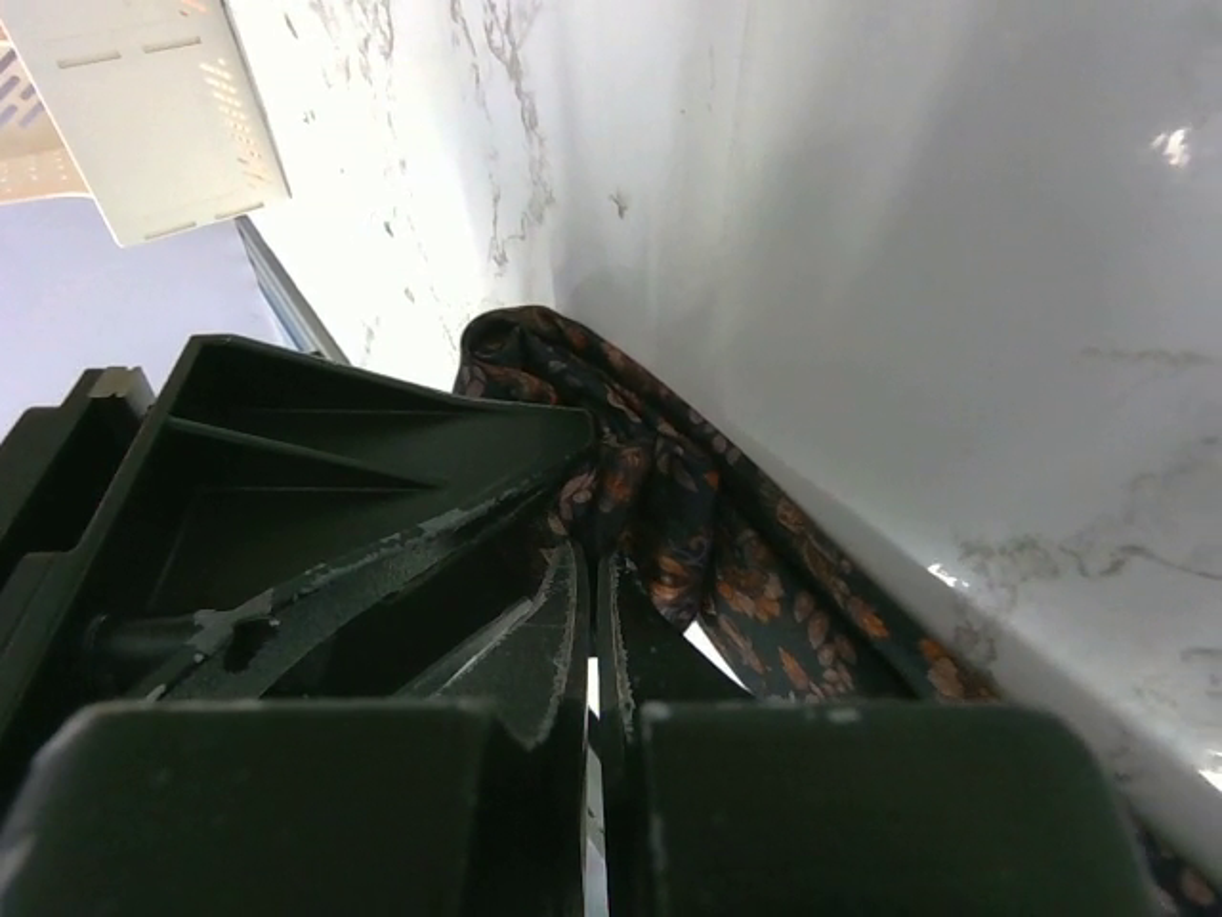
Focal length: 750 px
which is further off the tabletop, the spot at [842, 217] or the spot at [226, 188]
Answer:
the spot at [226, 188]
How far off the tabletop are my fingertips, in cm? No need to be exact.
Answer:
approx. 3cm
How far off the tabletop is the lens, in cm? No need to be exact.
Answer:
approx. 7cm
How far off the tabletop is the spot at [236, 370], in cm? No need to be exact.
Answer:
approx. 7cm
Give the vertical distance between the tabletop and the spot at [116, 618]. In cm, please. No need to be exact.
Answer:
approx. 10cm
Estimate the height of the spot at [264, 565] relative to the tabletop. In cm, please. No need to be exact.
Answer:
approx. 8cm
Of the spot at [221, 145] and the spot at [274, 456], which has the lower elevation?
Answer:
the spot at [221, 145]
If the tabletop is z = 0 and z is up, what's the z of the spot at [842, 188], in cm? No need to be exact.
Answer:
approx. 0cm
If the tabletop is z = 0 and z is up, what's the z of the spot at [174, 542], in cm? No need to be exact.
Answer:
approx. 9cm
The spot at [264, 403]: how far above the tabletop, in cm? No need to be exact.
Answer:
approx. 7cm
